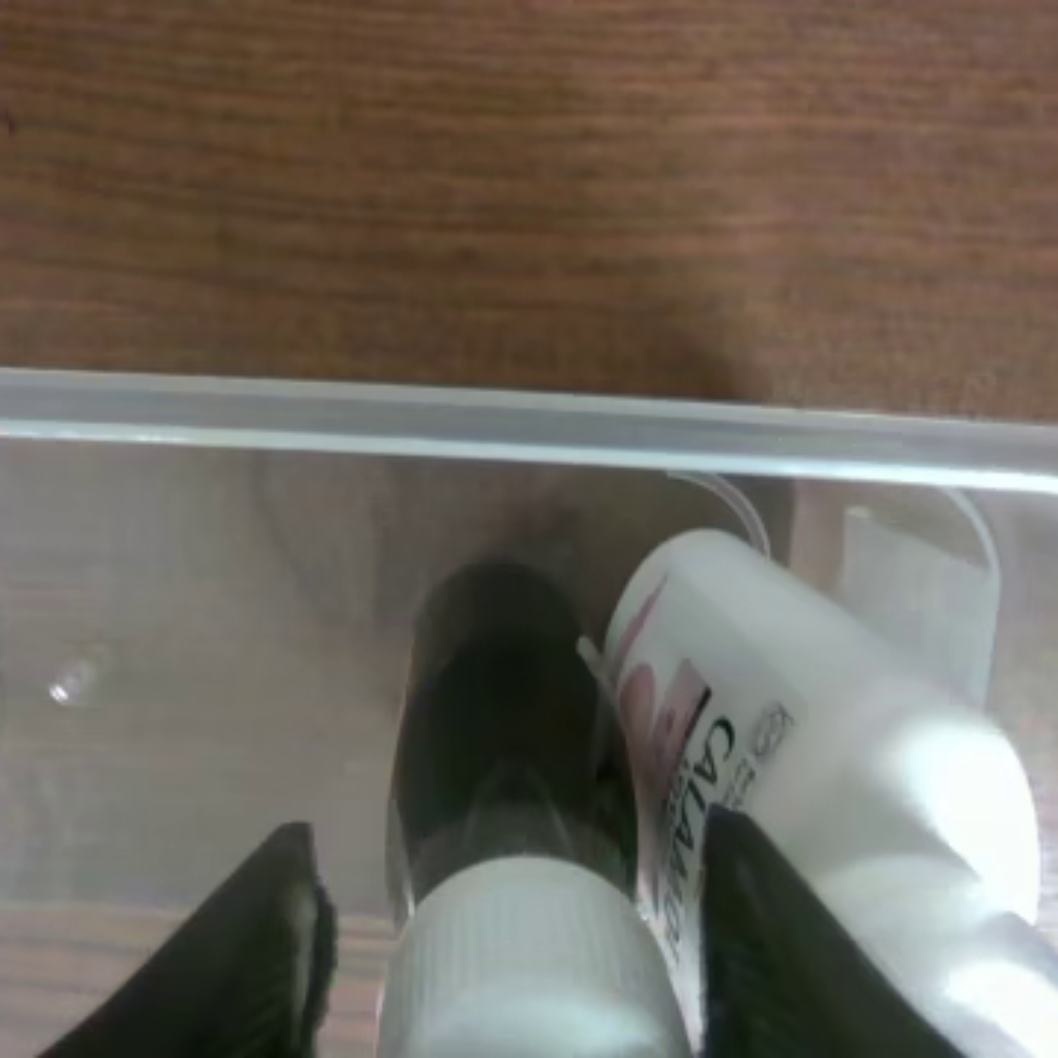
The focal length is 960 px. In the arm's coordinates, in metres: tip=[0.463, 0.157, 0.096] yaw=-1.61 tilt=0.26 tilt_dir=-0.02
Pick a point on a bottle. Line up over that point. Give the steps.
Bottle: pixel (527, 974)
Spot straight below the gripper: (468, 875)
Gap right in the picture ≈ 0.005 m
Gap up in the picture ≈ 0.000 m
Picture right, in the arm's axes = (cos(yaw), sin(yaw)) = (cos(-1.61), sin(-1.61)) = (-0.039, -0.999)
Picture up, in the arm's axes = (-sin(yaw), cos(yaw)) = (0.999, -0.039)
Move = gap right · picture right + gap up · picture up = 0.005 · (-0.039, -0.999) + 0.000 · (0.999, -0.039) = (0.000, -0.005) m
New position = tip + move = (0.463, 0.157) + (0.000, -0.005) = (0.463, 0.152) m
Length of the move = √(0.000² + (-0.005)²) = 0.005 m
Lined up to begin with (within 0.02 m)? 0.005 < 0.02, so yes
